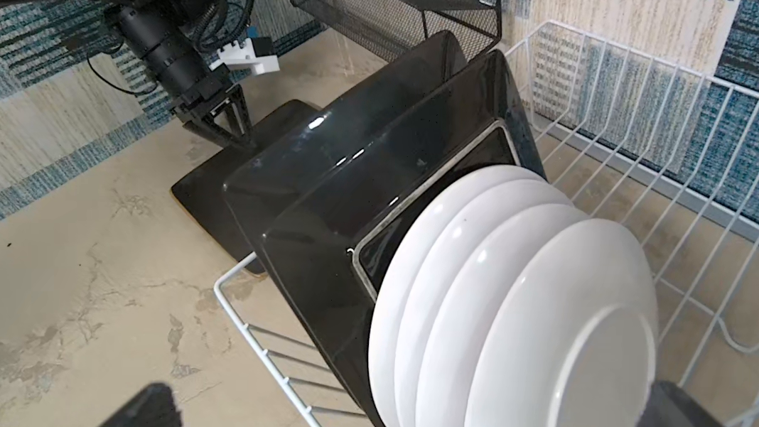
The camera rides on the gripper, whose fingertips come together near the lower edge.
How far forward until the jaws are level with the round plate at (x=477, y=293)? ~14.2 centimeters
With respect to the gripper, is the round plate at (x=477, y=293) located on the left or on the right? right
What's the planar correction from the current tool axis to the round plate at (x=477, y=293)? right: 4.0 centimeters; down: 10.2 centimeters
